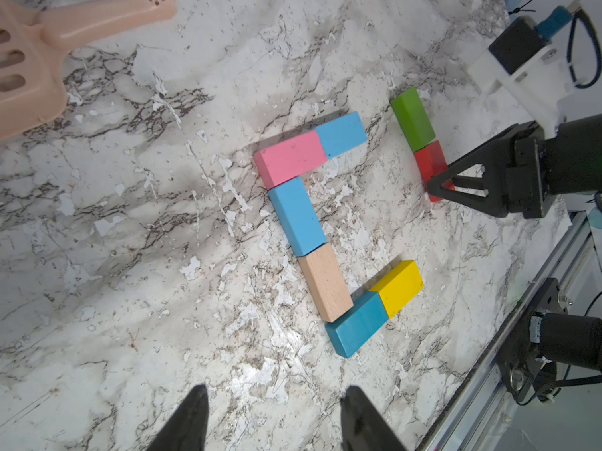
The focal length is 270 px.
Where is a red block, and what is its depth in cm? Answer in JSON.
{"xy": [431, 160], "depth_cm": 30.7}
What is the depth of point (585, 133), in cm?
19.7
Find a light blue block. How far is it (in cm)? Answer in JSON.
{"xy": [289, 196], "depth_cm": 22.3}
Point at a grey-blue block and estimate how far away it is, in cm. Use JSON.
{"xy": [362, 321], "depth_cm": 24.7}
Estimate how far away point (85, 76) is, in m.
0.179
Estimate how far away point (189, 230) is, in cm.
20.1
